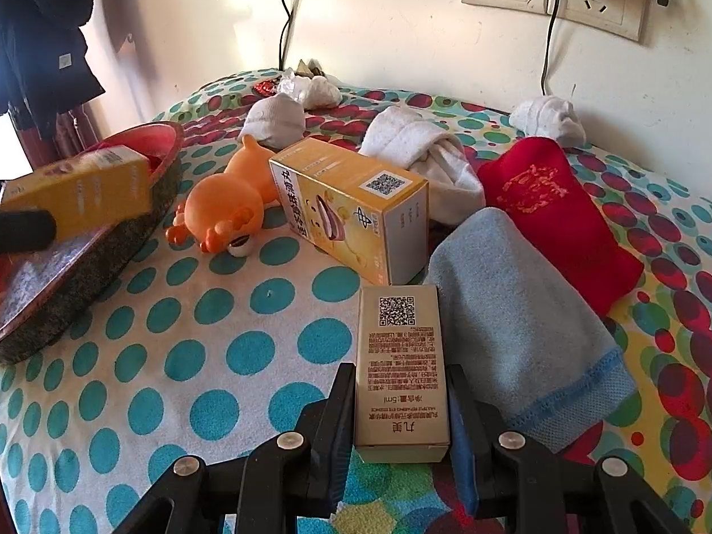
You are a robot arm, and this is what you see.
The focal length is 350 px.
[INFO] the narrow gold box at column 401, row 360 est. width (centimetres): 3
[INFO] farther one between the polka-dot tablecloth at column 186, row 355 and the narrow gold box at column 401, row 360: polka-dot tablecloth
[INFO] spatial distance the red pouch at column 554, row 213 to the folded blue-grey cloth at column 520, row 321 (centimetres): 6
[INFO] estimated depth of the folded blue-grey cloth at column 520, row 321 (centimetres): 12
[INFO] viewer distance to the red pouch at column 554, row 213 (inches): 6
